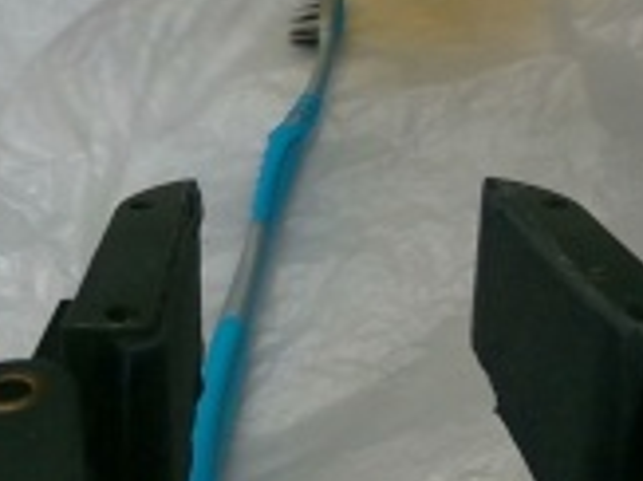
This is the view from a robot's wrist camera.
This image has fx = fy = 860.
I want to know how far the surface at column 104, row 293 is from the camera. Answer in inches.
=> Depth: 3.2 in.
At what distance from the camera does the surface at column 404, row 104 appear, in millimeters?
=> It's roughly 271 mm from the lens.
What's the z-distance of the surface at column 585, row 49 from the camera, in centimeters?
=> It's about 27.4 cm away.
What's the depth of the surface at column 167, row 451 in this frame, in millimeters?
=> About 82 mm from the camera.
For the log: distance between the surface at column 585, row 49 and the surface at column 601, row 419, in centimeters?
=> Estimated: 21.7 cm.
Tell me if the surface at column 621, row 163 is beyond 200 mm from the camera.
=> Yep
